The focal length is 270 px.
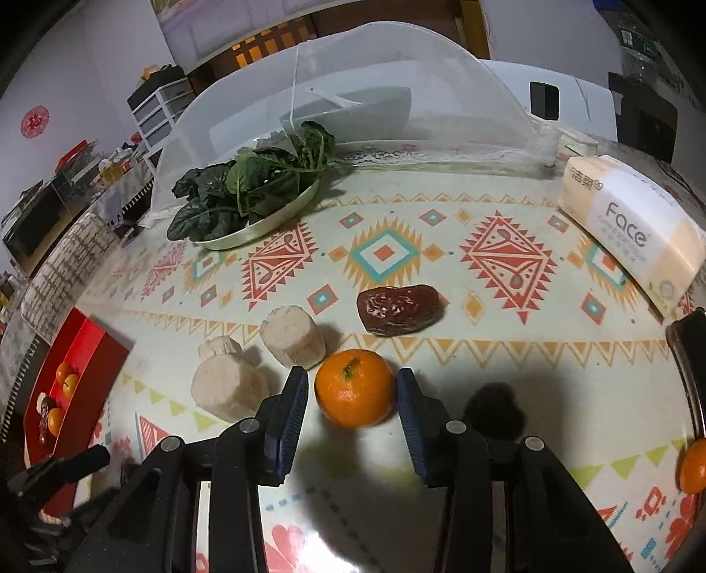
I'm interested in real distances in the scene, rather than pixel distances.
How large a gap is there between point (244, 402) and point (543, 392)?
0.150m

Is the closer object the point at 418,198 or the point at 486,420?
the point at 486,420

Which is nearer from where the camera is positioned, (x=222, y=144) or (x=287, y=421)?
(x=287, y=421)

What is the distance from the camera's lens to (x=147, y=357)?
19.1cm

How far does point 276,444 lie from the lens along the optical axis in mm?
70

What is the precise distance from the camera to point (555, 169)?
22.1 cm

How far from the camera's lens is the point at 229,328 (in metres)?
0.186

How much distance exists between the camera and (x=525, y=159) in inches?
7.76

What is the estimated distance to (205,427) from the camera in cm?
13.8

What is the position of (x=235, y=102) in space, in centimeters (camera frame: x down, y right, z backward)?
(-34.5, -19.4, -33.8)

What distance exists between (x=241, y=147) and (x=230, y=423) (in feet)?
1.474

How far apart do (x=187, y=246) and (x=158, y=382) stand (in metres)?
0.195

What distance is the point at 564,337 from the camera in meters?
0.117

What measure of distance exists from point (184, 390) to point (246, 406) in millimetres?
75

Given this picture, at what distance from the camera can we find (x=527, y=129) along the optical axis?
184 millimetres

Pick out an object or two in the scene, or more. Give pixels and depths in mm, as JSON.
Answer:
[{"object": "orange", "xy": [355, 388], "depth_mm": 105}]

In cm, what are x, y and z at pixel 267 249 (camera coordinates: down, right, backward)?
(-5.0, -7.4, -23.5)
